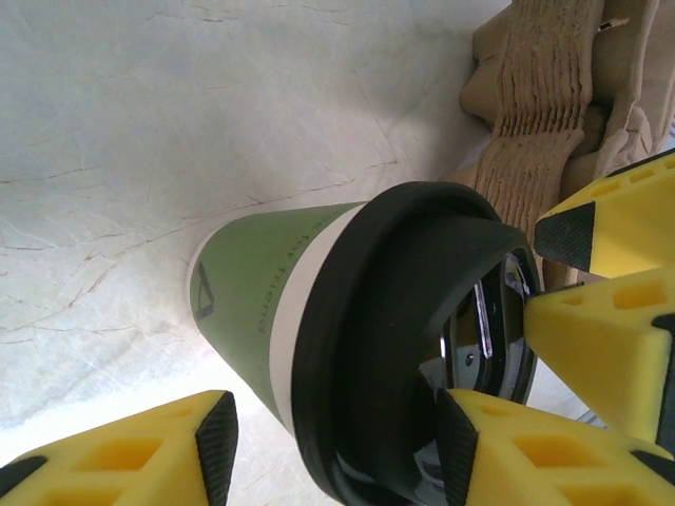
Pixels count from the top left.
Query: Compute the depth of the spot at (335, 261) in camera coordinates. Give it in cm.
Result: ~8.9 cm
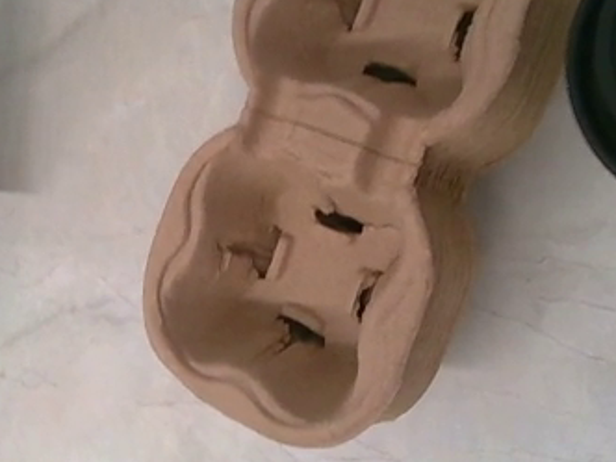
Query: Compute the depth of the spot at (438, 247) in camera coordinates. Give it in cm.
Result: ~24.8 cm
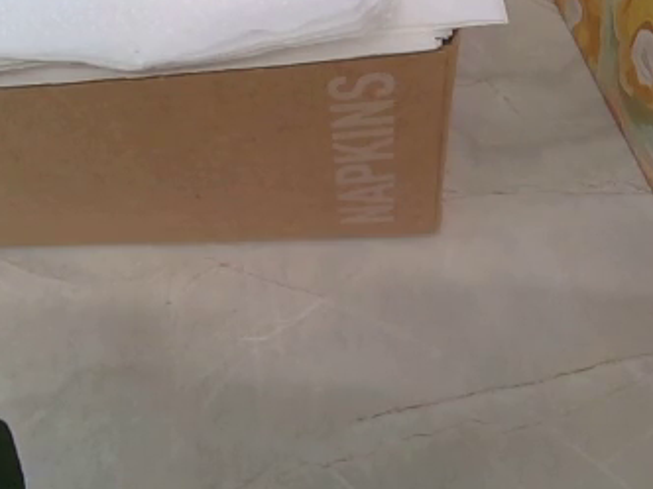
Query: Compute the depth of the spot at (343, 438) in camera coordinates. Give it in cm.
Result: ~15.6 cm
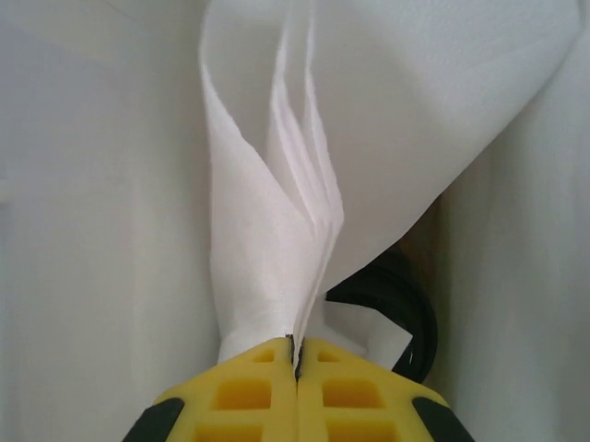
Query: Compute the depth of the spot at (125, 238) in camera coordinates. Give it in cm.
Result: ~10.6 cm
